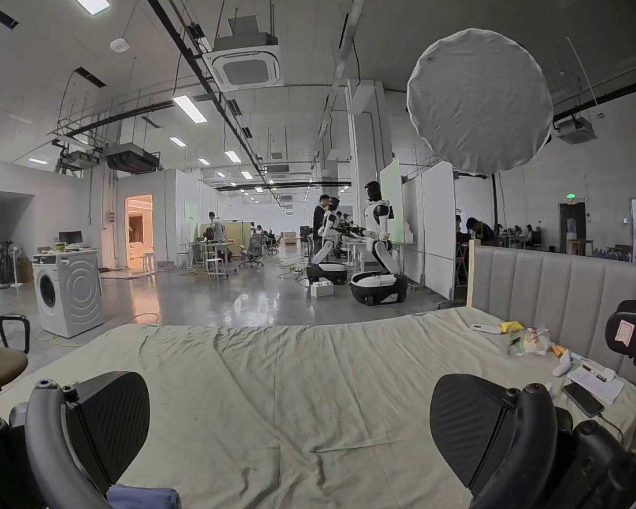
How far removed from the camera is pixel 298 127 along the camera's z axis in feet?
25.064

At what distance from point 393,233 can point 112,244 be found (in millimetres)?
7509

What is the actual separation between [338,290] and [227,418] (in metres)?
3.414

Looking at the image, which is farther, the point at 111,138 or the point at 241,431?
the point at 111,138

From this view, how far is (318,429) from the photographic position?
1.604ft

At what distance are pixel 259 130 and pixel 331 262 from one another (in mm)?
5634

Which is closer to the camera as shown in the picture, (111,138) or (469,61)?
(469,61)

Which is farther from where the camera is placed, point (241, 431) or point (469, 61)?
point (469, 61)

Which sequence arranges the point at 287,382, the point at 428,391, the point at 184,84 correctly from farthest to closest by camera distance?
1. the point at 184,84
2. the point at 287,382
3. the point at 428,391

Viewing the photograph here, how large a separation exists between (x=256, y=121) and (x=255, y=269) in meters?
4.881

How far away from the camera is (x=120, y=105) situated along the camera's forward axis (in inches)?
183.93

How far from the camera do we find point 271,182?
25.976ft

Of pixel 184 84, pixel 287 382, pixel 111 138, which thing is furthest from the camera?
pixel 111 138

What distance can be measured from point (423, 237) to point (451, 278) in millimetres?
1011

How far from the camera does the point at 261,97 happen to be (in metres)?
6.288

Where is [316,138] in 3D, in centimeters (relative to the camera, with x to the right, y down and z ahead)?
(1.0, -391.0, 790.3)

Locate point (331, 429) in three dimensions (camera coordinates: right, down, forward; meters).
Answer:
(0.041, 0.400, 0.487)

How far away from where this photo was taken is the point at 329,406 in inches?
22.74

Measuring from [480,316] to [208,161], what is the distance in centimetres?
837.0

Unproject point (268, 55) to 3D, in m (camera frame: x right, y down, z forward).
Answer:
(-0.567, -2.565, 2.525)

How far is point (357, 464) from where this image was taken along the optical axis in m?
0.378

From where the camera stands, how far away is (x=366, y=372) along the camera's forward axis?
74.4 centimetres

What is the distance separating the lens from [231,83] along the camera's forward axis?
3032 mm
